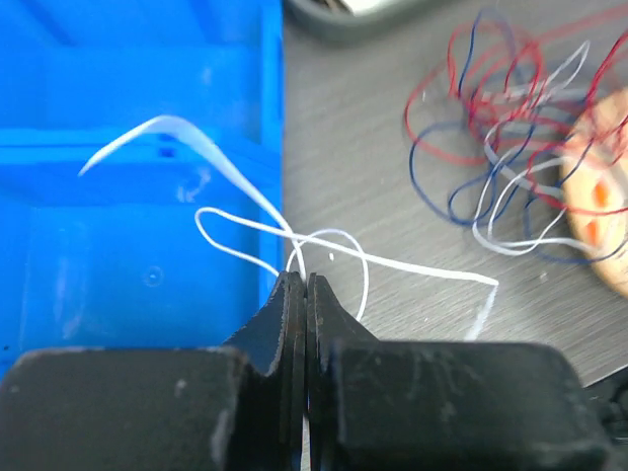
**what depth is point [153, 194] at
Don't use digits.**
Thirty-one centimetres.

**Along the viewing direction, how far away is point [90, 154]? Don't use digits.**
Twenty-four centimetres.

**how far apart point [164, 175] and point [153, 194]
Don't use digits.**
Five centimetres.

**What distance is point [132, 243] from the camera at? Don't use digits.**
Thirty-four centimetres.

